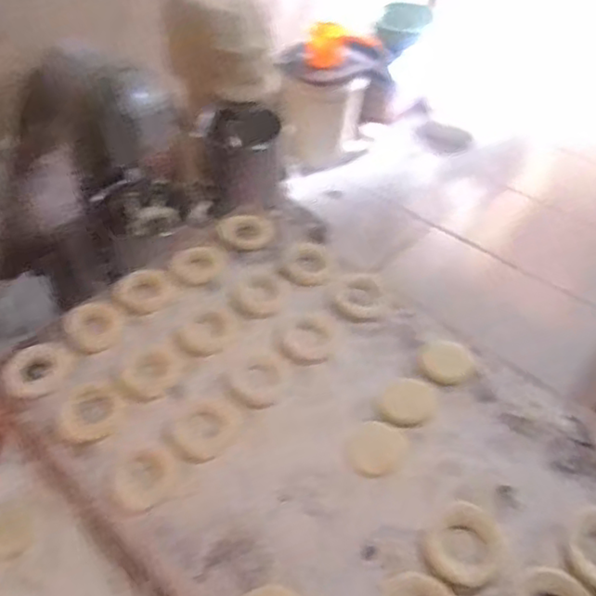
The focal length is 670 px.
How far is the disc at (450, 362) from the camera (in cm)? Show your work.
Edge pixels: (418, 362), (476, 362)
Actual size ≈ 6.1 cm
Apparent size = 476 − 418 = 58 px
Depth = focal length × actual size ÷ apparent size = 670 × 6.1 ÷ 58 = 70.5 cm
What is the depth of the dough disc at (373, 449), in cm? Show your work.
Edge pixels: (345, 446), (408, 446)
Actual size ≈ 6.1 cm
Apparent size = 408 − 345 = 63 px
Depth = focal length × actual size ÷ apparent size = 670 × 6.1 ÷ 63 = 64.9 cm
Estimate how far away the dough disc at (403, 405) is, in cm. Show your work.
Edge pixels: (376, 402), (437, 402)
Actual size ≈ 6.1 cm
Apparent size = 437 − 376 = 61 px
Depth = focal length × actual size ÷ apparent size = 670 × 6.1 ÷ 61 = 67.0 cm
